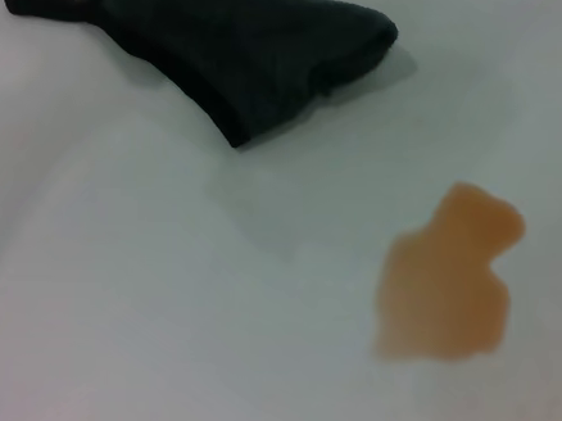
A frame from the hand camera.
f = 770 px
- The stains — how wide is it in reality? Roughly is fine. Answer in a sentence.
- The stains have a width of 5 centimetres.
- What distance is there between the rag near (232, 30) and the stains near (447, 277)? Roughly is fine. Answer in a sentence.
- Taking depth into account, the rag and the stains are 13 centimetres apart.
